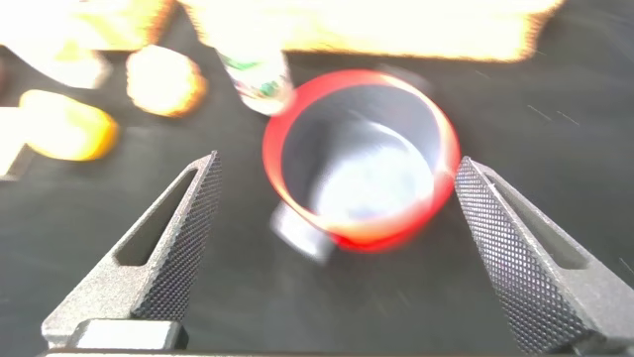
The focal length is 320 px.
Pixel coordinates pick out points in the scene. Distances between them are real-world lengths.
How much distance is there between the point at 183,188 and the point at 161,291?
0.035 metres

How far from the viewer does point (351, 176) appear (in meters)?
0.318

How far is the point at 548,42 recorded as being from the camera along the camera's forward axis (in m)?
0.349

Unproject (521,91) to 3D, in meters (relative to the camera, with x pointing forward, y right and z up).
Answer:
(0.330, 0.214, 0.093)

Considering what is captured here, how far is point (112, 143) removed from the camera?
39.5 centimetres

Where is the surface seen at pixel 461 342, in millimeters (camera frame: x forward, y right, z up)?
(246, 113, -124)

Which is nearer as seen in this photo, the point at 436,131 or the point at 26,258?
the point at 436,131

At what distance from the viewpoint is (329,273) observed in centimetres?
28.4

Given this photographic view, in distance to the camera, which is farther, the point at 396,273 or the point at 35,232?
the point at 35,232

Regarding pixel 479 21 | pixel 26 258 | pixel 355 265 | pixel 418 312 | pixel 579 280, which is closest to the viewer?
pixel 579 280

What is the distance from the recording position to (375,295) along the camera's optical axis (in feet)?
0.886

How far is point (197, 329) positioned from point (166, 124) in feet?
0.799

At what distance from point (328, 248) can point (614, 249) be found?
0.760 feet

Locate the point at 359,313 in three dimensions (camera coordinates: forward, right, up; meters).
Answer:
(0.266, 0.037, -0.109)

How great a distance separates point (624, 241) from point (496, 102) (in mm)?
161

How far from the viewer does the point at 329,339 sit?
26.0 centimetres

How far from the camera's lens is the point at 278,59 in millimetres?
316

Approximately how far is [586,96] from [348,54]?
0.829 feet

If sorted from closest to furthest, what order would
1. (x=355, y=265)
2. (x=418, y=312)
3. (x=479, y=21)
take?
1. (x=418, y=312)
2. (x=355, y=265)
3. (x=479, y=21)

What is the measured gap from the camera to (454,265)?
0.271m

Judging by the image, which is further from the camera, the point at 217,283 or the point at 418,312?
the point at 217,283

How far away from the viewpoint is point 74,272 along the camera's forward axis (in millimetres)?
325

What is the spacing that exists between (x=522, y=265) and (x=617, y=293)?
0.75 inches
